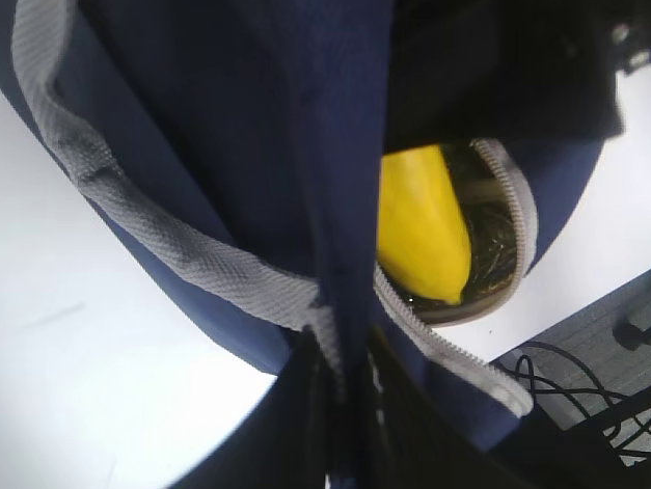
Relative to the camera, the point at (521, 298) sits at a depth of 38.2 cm.
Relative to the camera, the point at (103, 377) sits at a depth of 28.8 cm.
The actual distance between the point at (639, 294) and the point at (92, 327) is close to 152.8 cm.
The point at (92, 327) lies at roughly 28.2 cm from the camera.
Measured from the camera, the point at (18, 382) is 27.3 cm away.
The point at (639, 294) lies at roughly 143.8 cm from the camera.
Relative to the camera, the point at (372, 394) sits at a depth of 8.7 cm.
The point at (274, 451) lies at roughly 7.1 cm from the camera.
